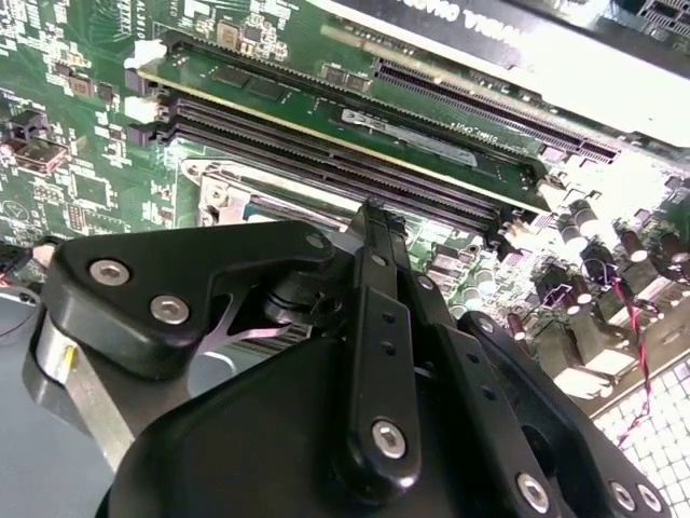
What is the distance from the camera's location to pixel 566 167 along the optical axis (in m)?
0.160

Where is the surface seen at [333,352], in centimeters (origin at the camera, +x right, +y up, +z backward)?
(-0.2, -1.9, -8.4)

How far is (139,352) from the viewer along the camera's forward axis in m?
0.067

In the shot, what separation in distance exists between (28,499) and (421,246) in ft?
0.671

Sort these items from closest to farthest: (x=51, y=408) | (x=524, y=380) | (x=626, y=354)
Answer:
(x=51, y=408) < (x=524, y=380) < (x=626, y=354)

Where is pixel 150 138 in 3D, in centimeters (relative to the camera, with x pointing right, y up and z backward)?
(-7.0, 4.3, -15.5)

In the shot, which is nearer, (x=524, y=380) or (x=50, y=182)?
(x=524, y=380)

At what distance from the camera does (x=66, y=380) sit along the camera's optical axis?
2.97 inches

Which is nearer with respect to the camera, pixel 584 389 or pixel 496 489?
pixel 496 489

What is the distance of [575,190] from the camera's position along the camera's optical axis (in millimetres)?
166

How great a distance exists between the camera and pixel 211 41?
14.4cm

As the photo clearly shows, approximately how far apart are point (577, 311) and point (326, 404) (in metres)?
0.163

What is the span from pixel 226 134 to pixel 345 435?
135 millimetres

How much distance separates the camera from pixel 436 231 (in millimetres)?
187

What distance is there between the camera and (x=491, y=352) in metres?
0.108

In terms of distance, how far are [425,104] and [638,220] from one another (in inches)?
3.99

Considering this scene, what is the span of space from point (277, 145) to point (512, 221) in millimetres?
96

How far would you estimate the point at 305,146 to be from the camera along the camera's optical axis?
162 mm

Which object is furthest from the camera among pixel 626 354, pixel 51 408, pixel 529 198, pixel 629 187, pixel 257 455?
pixel 626 354

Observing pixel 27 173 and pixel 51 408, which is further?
pixel 27 173

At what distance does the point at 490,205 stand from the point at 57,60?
0.171 metres

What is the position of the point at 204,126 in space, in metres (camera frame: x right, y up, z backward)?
(-0.053, 0.050, -0.164)

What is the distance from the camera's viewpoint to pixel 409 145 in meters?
0.138
